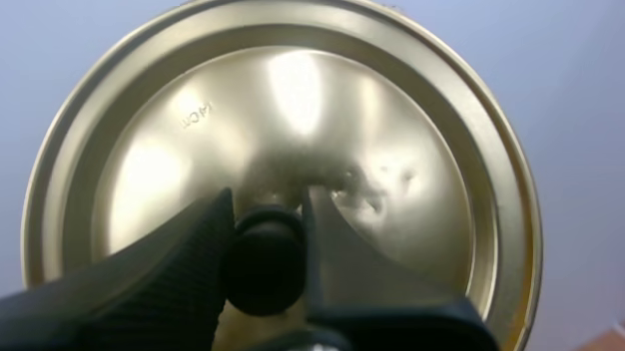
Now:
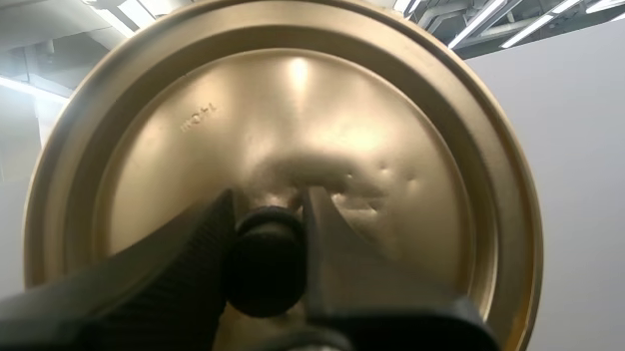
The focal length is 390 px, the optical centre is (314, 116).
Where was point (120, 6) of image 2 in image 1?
out of view
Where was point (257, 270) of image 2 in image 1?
moved
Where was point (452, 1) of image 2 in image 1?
out of view
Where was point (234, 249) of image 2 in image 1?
on the gripper
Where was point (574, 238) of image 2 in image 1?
[479, 50]
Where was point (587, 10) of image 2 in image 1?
out of view
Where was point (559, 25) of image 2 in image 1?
out of view
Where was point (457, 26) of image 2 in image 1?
out of view
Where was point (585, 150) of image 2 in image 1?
out of view
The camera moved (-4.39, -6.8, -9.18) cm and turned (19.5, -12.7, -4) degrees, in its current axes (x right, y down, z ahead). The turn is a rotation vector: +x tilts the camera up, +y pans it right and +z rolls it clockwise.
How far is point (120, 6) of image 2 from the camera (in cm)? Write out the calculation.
In image 1: out of view, so can't triangulate
Depth ≈ 188.4 cm
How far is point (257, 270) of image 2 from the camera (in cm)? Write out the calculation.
In image 1: it moved, so can't triangulate
Depth ≈ 11.1 cm
